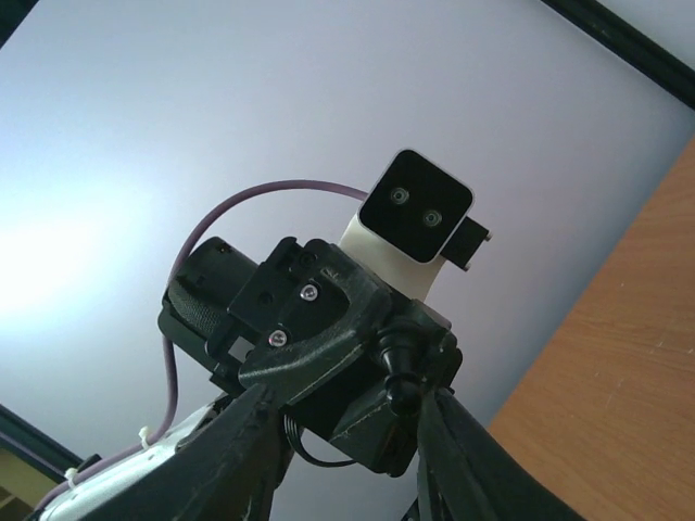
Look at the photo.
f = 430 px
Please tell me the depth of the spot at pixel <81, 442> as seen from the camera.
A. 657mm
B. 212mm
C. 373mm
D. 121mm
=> A
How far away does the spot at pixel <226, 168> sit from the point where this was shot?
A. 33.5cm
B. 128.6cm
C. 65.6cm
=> C
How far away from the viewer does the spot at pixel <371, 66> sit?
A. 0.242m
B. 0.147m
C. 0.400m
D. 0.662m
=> D
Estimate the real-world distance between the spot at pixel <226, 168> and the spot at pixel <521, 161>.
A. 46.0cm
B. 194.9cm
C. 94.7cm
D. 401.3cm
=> A
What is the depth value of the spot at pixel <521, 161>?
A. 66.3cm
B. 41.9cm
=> A
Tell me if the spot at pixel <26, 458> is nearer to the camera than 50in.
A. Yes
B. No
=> A
